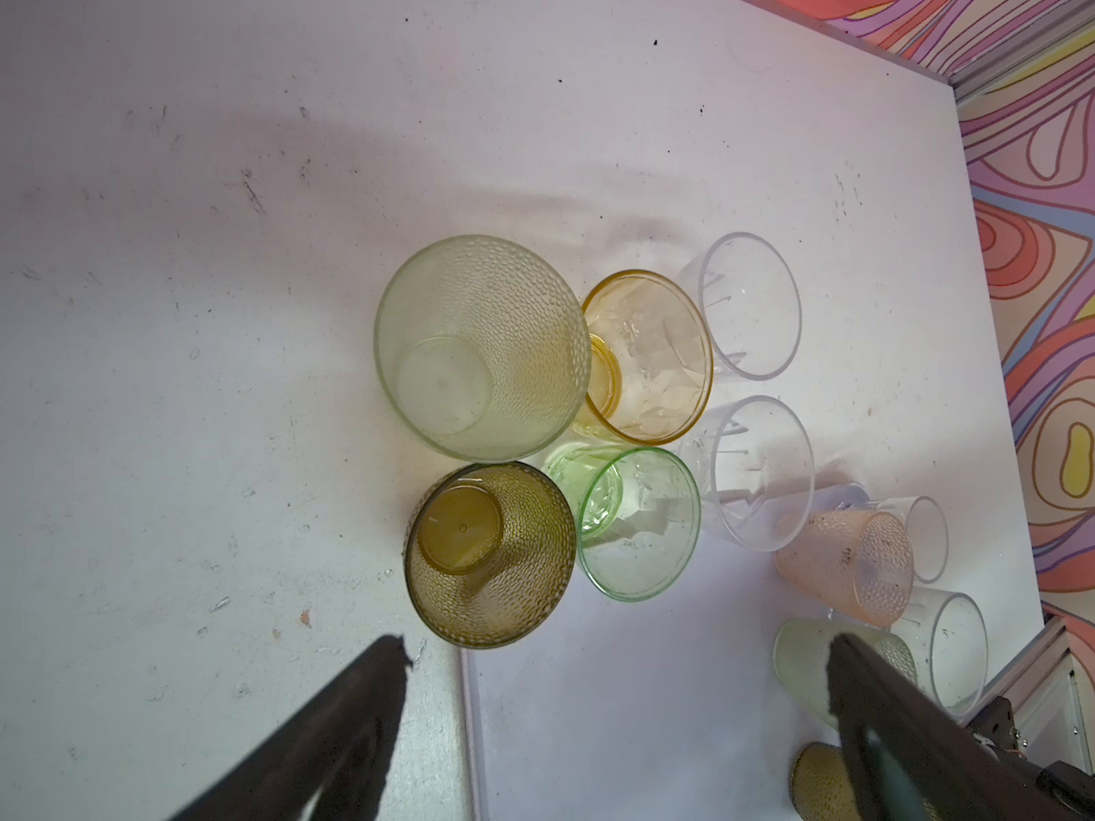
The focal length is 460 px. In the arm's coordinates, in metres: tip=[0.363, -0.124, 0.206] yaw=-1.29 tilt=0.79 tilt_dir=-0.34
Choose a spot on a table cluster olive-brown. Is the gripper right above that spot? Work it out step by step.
Table cluster olive-brown: pixel (488, 555)
Spot straight below the gripper: (444, 549)
Error right in the image ≈ 0.024 m
Error up in the image ≈ -0.005 m
Image right, in the arm's axes = (cos(yaw), sin(yaw)) = (cos(-1.29), sin(-1.29)) = (0.277, -0.961)
Image up, in the arm's axes = (-sin(yaw), cos(yaw)) = (0.961, 0.277)
Move = error right * image right + error up * image up = 0.024 * (0.277, -0.961) + (-0.005) * (0.961, 0.277) = (0.002, -0.024) m
Target = tip + move = (0.363, -0.124) + (0.002, -0.024) = (0.365, -0.148) m
Length of the move = sqrt(0.002^2 + (-0.024)^2) = 0.024 m
Lined up (within 0.02 m)? 0.024 >= 0.02, so no
